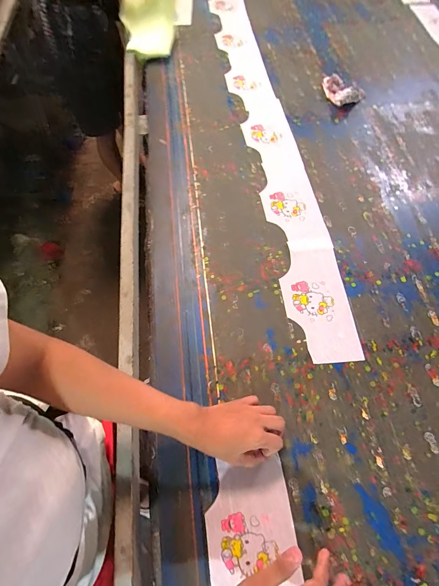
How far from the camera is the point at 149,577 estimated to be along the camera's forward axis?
51.8 centimetres

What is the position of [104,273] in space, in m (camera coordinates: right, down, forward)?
(-0.682, -0.118, 1.844)

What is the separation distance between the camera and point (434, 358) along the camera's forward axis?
61.6 cm

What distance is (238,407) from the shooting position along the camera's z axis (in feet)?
1.677

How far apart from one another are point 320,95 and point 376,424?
38.73 inches

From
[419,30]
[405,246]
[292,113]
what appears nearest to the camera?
[405,246]

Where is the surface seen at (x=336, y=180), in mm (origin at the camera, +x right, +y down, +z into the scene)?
(310, -299, 827)

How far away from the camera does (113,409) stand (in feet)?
1.428

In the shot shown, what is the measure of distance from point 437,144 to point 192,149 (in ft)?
2.325

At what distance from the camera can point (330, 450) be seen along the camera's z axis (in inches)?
21.20

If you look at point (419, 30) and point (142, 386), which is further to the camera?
point (419, 30)

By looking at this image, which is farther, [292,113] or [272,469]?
[292,113]

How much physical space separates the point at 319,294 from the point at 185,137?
0.585 metres

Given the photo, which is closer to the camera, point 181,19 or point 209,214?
point 209,214

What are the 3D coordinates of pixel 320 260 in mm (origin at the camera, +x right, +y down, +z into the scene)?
(229, -73, 707)

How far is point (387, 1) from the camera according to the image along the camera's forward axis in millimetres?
1328

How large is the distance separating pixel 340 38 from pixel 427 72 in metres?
0.350

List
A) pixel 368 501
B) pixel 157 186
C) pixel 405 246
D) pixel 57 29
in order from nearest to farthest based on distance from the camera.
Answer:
1. pixel 368 501
2. pixel 405 246
3. pixel 157 186
4. pixel 57 29

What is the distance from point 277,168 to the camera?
2.748ft

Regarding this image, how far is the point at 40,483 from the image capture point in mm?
346

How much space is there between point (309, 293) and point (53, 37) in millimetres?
1892

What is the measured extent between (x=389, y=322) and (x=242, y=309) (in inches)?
12.01

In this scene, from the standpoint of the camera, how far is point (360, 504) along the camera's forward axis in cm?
50.9
